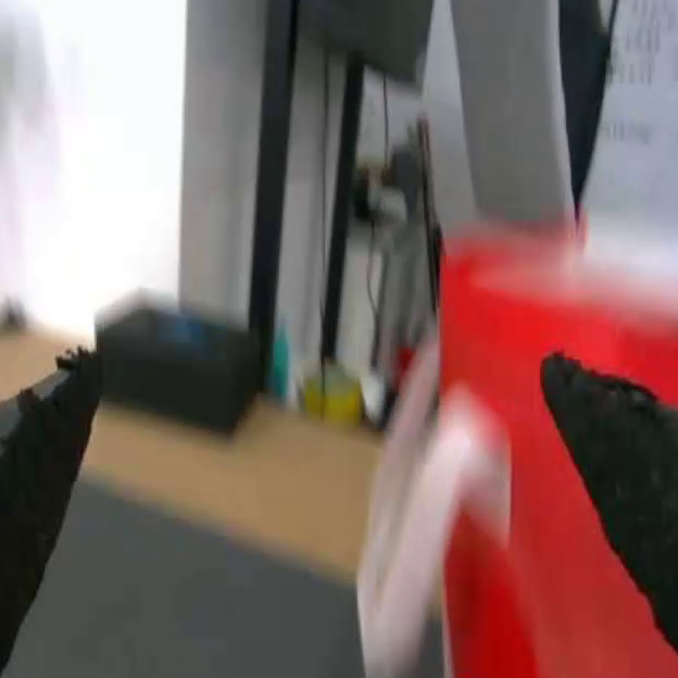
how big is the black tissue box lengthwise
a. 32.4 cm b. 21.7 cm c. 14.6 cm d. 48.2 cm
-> b
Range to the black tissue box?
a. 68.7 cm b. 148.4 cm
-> a
